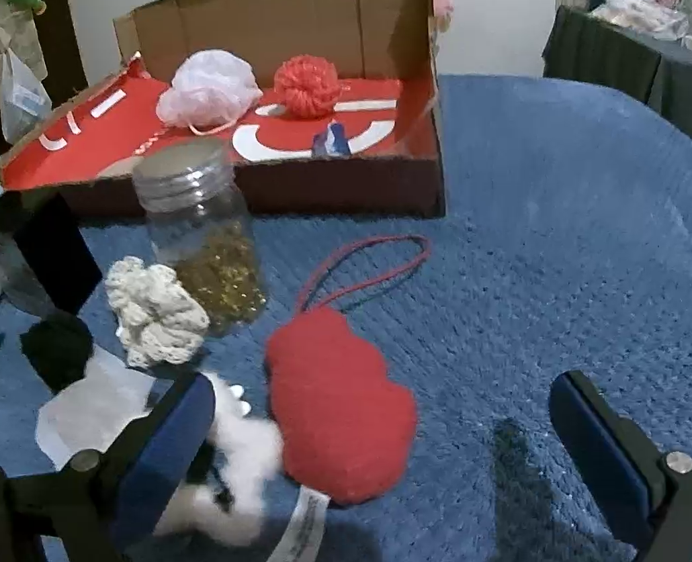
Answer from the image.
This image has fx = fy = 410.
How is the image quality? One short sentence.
The image is somewhat soft and grainy, with dim indoor lighting.

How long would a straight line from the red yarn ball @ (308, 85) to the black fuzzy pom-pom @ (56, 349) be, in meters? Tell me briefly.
0.281 m

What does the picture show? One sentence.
A gripper reaches over a blue textured surface holding a red plush object with a loop, a glass jar of gold bits, a cream crocheted item, some white and black soft items, and an open cardboard box with balls of yarn on it.

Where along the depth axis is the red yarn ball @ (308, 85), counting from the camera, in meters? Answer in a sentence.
I'd say 0.324 m.

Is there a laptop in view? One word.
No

